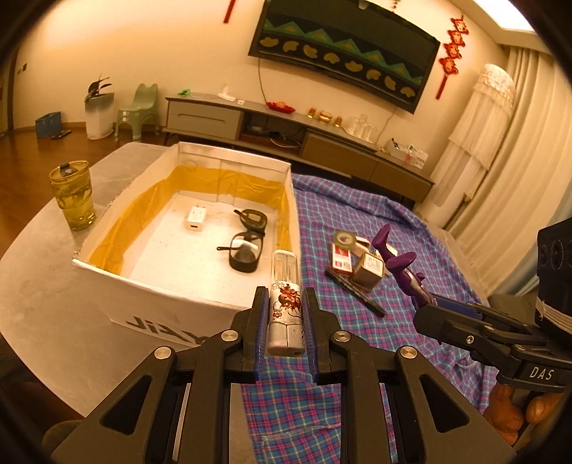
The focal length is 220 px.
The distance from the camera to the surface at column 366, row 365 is 6 centimeters.
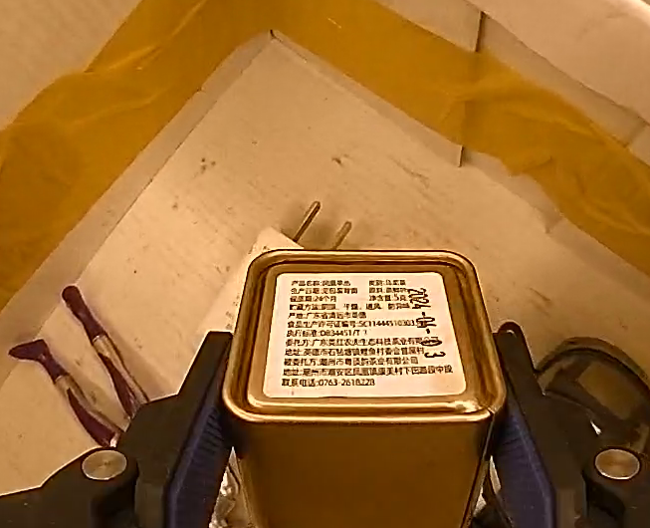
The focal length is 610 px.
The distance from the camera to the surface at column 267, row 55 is 22 centimeters.
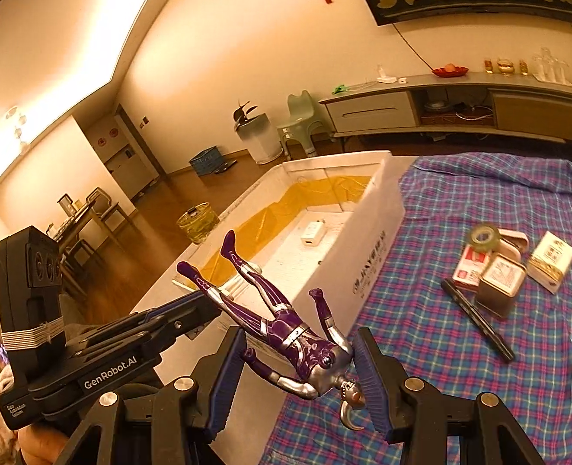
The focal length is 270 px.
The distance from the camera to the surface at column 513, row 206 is 32 centimeters.
